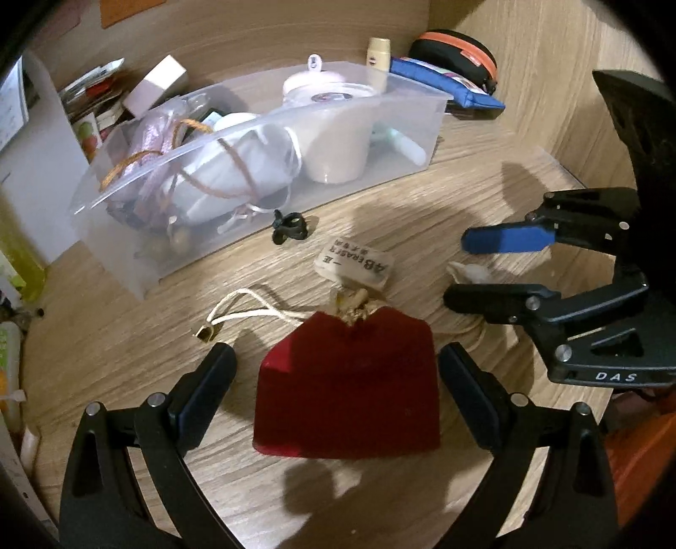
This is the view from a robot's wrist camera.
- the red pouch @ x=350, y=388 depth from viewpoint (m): 0.097
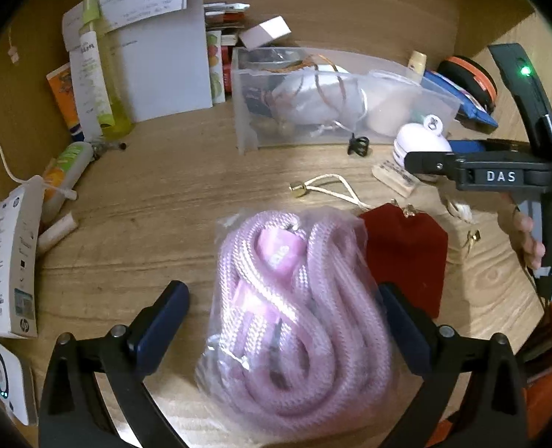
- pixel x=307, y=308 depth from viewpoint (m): 0.083
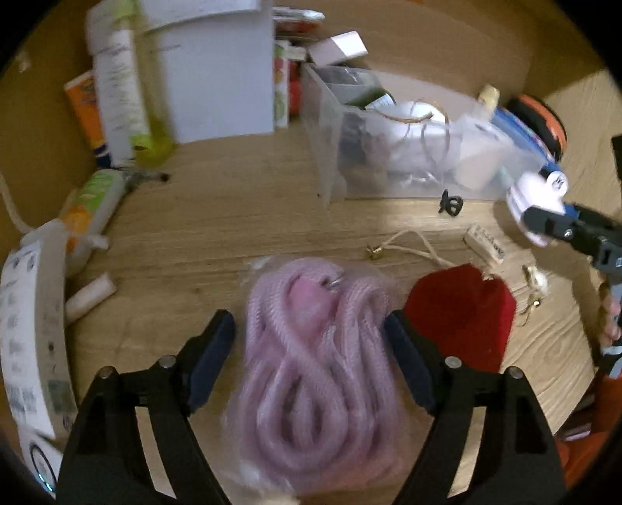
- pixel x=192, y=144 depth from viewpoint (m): 0.234
